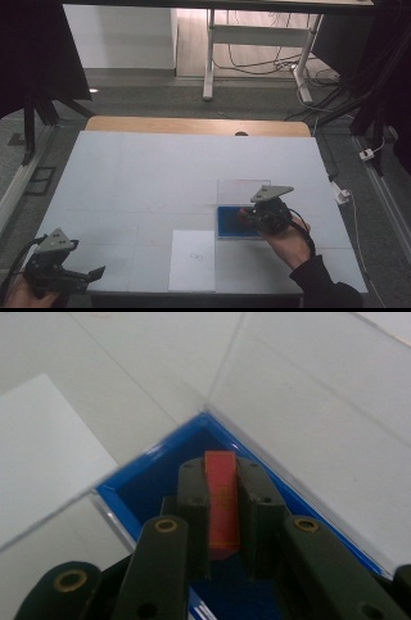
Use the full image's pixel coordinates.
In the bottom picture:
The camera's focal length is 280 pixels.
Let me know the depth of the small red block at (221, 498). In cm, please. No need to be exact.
10 cm

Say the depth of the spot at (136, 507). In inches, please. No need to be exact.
6 in

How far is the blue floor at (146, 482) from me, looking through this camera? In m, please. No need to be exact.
0.15 m

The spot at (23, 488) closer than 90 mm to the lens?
No

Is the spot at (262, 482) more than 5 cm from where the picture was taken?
Yes

